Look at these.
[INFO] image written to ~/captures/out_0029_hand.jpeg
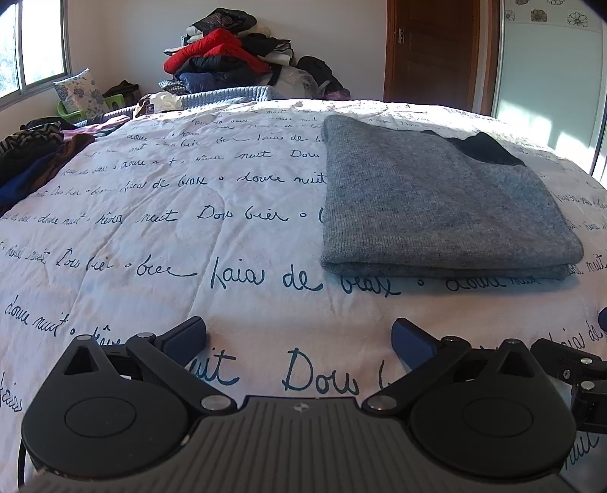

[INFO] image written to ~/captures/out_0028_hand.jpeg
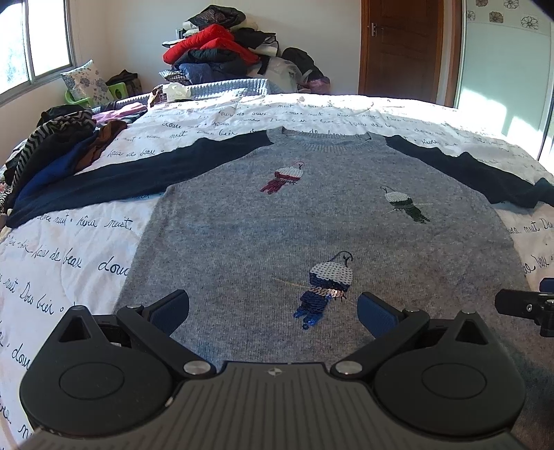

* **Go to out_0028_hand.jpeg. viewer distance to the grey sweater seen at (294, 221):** 250mm
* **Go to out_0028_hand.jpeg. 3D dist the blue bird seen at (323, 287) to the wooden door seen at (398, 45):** 2718mm
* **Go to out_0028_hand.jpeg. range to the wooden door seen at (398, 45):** 1799mm
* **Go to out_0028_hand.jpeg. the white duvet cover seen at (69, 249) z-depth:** 243mm
